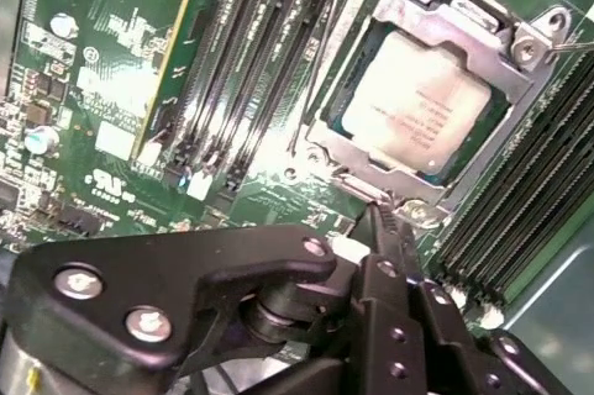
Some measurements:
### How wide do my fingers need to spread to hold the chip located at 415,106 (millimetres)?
43mm

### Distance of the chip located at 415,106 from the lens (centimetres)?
17.6cm

